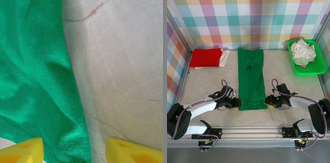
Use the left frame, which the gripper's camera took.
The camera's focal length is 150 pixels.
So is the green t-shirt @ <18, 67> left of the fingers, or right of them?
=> Looks like left.
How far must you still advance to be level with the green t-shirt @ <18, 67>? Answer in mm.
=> Still 59 mm.
